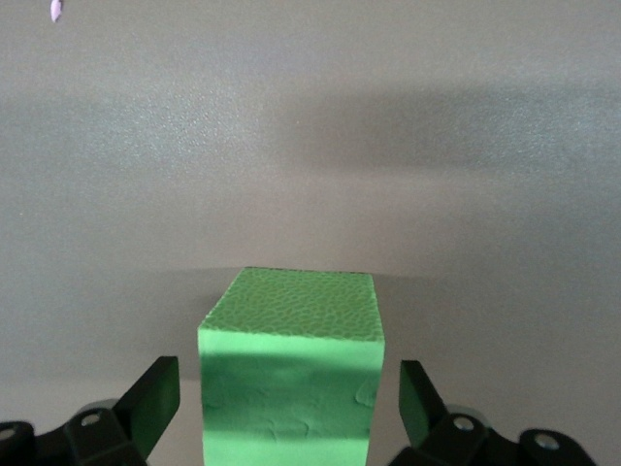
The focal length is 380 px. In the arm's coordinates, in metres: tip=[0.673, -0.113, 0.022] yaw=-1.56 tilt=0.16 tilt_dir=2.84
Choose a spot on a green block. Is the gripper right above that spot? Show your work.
Green block: at (292, 339)
Where the gripper would land: (289, 379)
Offset right in the picture ≈ 0.005 m
Offset up in the picture ≈ 0.039 m
Picture right, in the arm's axes = (cos(yaw), sin(yaw)) = (cos(-1.56), sin(-1.56)) = (0.011, -1.000)
Picture up, in the arm's axes = (-sin(yaw), cos(yaw)) = (1.000, 0.011)
Move = offset right × picture right + offset up × picture up = 0.005 × (0.011, -1.000) + 0.039 × (1.000, 0.011) = (0.039, -0.005) m
Goal = tip + move = (0.673, -0.113) + (0.039, -0.005) = (0.712, -0.118) m
Distance to move = √(0.039² + (-0.005)²) = 0.039 m
Lined up (within 0.02 m)? 0.039 ≥ 0.02, so no
